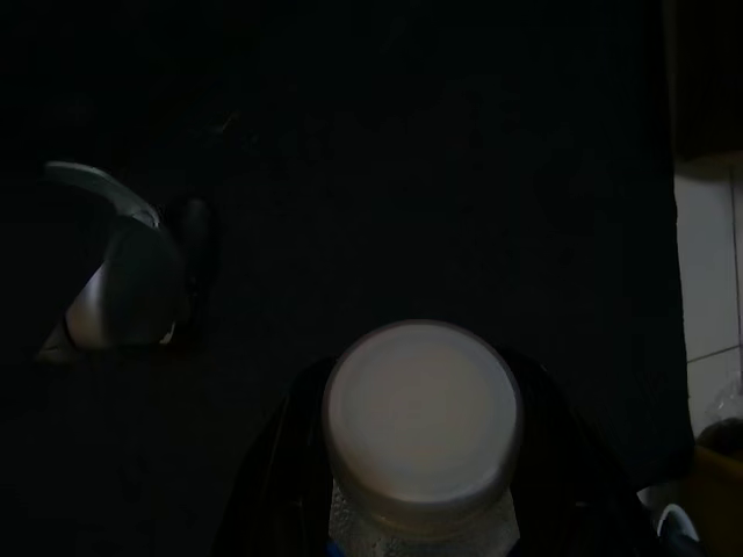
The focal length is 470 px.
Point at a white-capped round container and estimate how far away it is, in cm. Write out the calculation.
Pixel: (422, 405)
Endpoints: (324, 429), (520, 429)
Size in the image = 520 − 324 = 196 px
True size ≈ 3.0 cm
Distance = focal length × true size / size in the image = 470 × 3.0 / 196 = 7.2 cm
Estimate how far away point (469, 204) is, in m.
0.674
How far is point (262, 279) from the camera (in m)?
0.632
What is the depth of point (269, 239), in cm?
62.7
